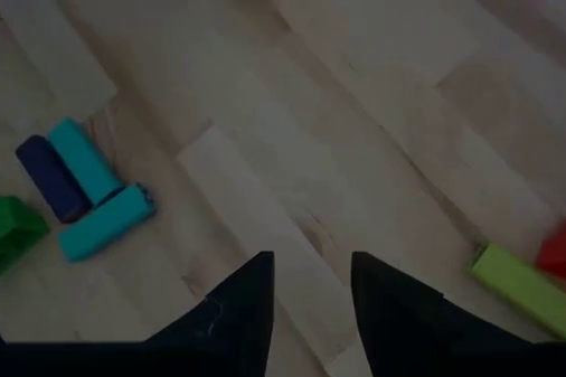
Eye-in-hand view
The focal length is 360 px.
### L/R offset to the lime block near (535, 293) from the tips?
Around 14.5 centimeters to the right.

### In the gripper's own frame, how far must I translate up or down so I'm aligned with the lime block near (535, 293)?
It's 7.4 centimeters down in the gripper's frame.

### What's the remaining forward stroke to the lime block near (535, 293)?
9.1 centimeters forward.

